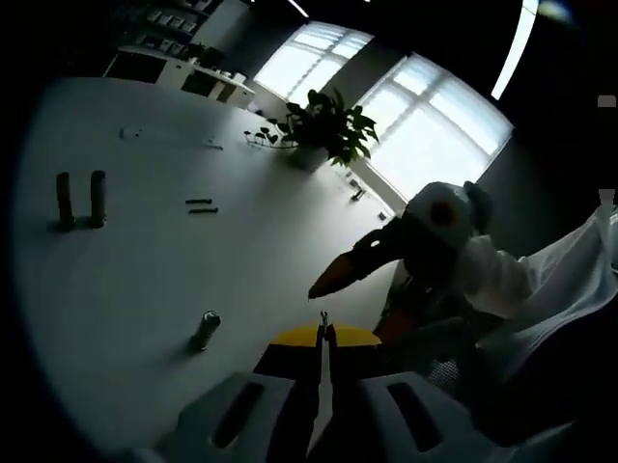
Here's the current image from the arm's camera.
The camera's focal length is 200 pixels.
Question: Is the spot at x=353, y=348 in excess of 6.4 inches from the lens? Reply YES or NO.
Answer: NO.

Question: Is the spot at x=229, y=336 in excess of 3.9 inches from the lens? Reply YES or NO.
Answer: YES.

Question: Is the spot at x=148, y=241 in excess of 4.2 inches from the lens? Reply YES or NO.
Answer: YES.

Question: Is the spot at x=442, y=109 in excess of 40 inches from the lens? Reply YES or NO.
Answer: YES.

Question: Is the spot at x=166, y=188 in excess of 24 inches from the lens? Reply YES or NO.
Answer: NO.

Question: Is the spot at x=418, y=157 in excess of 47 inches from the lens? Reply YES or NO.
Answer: YES.

